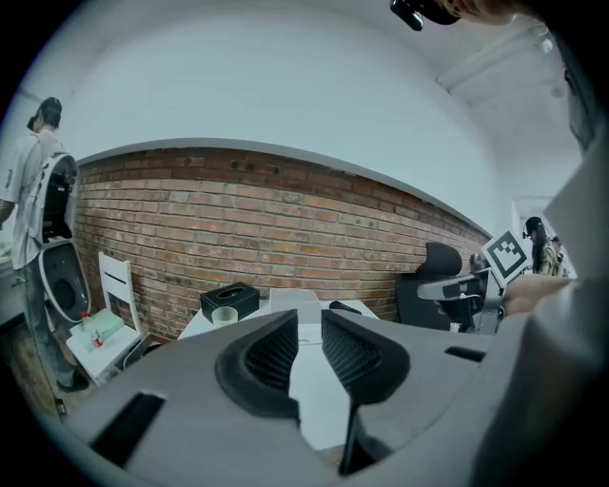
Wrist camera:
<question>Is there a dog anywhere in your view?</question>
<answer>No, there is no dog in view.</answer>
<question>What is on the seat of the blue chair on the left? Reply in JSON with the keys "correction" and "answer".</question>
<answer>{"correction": "The chair on the left is white, not blue.", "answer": "A light green item and a small container with red parts are on its seat."}</answer>
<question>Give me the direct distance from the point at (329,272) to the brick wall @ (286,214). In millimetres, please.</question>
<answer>356mm</answer>
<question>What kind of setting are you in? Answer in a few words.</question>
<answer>Indoors, in an office-like room</answer>
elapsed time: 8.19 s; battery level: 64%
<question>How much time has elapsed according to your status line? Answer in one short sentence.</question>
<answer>The elapsed time is 8.19 s.</answer>
